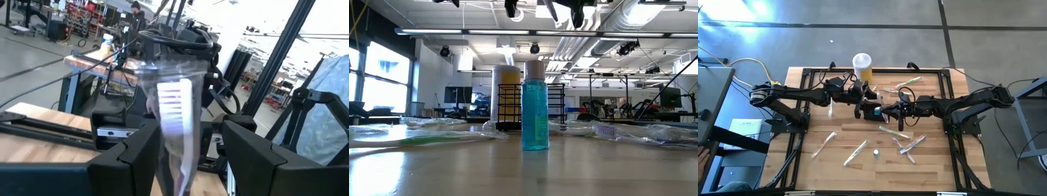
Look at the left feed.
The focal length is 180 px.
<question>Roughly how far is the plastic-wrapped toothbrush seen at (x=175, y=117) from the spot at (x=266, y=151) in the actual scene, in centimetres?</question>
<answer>5 centimetres.</answer>
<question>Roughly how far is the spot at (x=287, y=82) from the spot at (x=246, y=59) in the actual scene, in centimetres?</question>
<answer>115 centimetres.</answer>
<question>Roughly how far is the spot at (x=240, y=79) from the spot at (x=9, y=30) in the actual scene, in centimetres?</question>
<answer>591 centimetres.</answer>
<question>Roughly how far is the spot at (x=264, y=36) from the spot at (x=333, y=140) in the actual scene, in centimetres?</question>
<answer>366 centimetres.</answer>
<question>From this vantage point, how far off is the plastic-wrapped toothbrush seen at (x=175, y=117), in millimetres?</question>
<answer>100 millimetres.</answer>
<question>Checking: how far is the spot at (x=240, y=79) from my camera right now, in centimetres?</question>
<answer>470 centimetres.</answer>
